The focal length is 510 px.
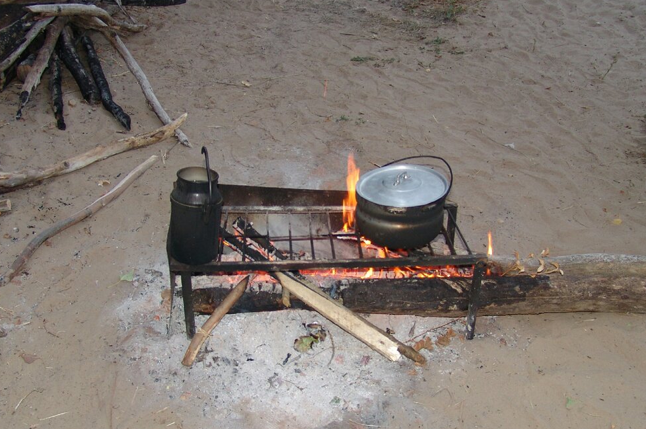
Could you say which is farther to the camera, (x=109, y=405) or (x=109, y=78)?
(x=109, y=78)

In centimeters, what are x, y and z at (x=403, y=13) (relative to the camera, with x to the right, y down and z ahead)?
(140, -347, 883)

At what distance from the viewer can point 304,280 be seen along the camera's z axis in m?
3.36

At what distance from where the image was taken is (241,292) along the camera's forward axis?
3344 mm

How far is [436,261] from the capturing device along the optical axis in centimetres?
309

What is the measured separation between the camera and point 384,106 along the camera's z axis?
631 centimetres

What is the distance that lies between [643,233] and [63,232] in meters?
4.95

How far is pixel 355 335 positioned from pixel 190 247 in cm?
111

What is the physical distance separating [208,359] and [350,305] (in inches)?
37.7

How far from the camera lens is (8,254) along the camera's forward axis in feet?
12.8

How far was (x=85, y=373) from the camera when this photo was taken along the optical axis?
3.15 m

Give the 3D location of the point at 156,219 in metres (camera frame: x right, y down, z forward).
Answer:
(-1.41, 0.04, 4.38)

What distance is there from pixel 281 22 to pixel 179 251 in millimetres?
6230

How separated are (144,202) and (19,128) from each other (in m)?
1.82

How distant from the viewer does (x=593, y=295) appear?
137 inches

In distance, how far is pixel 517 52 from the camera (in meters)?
7.60

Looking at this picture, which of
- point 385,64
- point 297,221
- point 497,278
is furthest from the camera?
point 385,64

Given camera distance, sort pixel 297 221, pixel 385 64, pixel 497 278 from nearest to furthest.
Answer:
pixel 497 278 → pixel 297 221 → pixel 385 64

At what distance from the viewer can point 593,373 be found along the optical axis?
3290 millimetres

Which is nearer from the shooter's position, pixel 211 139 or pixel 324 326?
pixel 324 326

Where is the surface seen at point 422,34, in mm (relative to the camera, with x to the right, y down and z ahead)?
(1581, -2860, 8137)

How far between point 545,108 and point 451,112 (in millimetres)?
1218

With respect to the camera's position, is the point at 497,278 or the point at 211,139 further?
the point at 211,139
